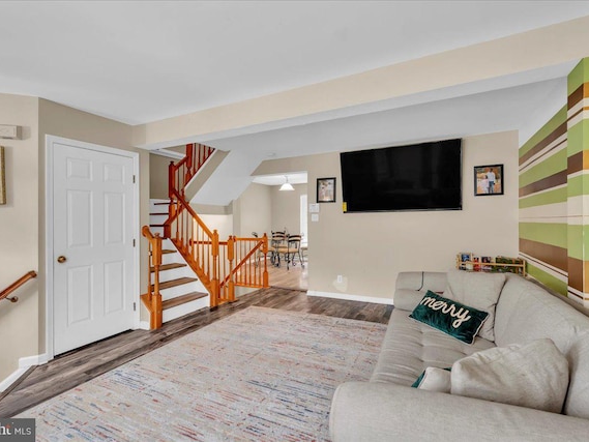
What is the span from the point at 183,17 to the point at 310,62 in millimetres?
892

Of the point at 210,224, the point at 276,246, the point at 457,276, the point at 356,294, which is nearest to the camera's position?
the point at 457,276

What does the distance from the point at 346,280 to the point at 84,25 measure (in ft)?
13.7

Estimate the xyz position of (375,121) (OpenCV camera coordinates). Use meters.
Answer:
(0.91, -1.12, 3.30)

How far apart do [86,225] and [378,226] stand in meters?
3.73

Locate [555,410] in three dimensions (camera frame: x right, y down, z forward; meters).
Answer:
(0.91, 0.66, 1.02)

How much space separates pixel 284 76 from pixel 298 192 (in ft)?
22.8

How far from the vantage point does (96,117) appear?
3.17 metres

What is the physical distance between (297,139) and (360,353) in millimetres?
2764

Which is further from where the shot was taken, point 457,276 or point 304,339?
point 304,339

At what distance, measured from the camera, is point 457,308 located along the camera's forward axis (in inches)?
87.2

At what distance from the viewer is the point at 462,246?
3.96 meters

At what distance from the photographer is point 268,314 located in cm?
384

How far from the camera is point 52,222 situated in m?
2.81

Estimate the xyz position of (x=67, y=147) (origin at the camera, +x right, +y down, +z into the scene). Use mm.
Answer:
(-2271, -736, 2932)

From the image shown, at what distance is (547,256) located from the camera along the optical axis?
2.56 metres

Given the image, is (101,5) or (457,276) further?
(457,276)

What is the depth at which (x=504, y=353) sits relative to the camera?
1127 millimetres

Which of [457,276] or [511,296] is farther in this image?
[457,276]

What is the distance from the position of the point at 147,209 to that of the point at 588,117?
4.13m

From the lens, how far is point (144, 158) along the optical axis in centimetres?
367

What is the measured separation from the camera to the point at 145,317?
358 centimetres

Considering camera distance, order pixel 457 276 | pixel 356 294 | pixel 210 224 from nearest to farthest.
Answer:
pixel 457 276 < pixel 356 294 < pixel 210 224
